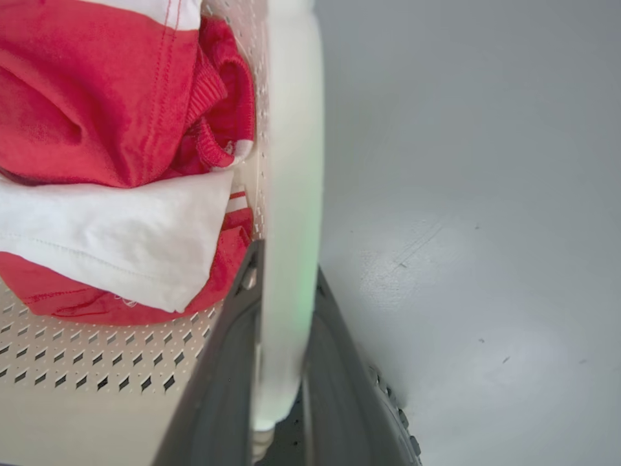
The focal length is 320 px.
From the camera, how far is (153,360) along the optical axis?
183 mm

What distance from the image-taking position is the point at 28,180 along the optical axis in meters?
0.149

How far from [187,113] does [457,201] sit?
0.222m

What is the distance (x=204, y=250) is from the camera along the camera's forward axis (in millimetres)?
177

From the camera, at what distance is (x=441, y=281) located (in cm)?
30.0

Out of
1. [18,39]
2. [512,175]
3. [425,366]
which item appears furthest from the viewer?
[425,366]

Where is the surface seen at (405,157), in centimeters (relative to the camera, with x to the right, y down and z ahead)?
(7.4, -6.0, 25.9)

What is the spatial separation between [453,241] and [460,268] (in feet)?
0.091

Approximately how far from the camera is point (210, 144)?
179 millimetres

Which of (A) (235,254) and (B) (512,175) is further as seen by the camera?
(B) (512,175)

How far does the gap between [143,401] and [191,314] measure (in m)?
0.056

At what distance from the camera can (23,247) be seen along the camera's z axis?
15.0cm

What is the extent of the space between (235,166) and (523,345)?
32.4 cm

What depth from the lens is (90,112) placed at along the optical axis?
14.4 centimetres

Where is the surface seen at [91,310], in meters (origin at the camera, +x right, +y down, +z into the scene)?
(-0.140, 0.050, 0.187)

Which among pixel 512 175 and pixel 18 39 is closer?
pixel 18 39

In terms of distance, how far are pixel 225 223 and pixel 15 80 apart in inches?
5.18

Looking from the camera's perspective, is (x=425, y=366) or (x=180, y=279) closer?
(x=180, y=279)

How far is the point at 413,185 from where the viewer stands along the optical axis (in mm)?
269

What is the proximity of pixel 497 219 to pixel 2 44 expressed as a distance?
1.148 ft

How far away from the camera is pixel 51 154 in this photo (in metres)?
0.140

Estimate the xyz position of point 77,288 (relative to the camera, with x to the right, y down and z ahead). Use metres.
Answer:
(-0.144, 0.035, 0.180)

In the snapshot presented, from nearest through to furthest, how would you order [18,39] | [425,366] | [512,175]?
[18,39]
[512,175]
[425,366]
